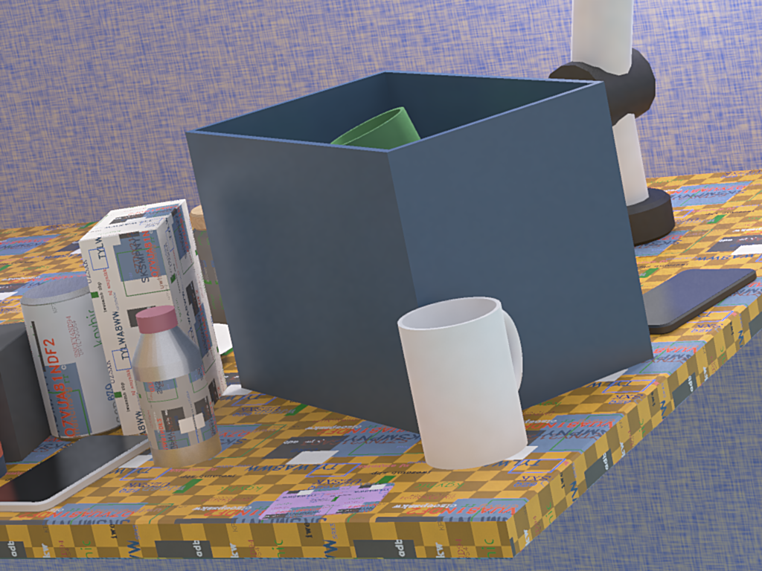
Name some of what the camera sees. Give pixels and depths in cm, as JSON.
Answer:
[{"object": "box", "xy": [140, 279], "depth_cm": 206.4}, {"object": "phone", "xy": [691, 296], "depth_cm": 214.2}]

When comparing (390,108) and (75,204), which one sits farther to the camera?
(75,204)

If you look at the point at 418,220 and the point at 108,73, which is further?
the point at 108,73

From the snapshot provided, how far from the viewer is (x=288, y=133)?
2.168 meters

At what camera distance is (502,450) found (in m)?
1.853

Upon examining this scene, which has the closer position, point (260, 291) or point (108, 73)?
point (260, 291)

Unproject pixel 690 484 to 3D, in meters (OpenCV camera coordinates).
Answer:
(0.321, 0.206, 2.716)

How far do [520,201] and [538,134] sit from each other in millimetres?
52

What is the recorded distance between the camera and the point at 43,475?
201.3 centimetres

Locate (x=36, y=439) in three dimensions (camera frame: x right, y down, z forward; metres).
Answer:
(-0.279, 0.125, 2.121)

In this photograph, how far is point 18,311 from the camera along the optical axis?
2613 mm

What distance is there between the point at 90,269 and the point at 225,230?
11.8 cm

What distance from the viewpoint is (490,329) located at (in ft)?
6.031

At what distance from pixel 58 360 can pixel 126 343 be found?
2.33 inches

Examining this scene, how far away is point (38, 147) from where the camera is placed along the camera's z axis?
2.980 meters

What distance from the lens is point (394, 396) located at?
77.41 inches

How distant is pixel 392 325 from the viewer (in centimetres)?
193.8

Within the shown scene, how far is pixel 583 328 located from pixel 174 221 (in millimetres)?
350
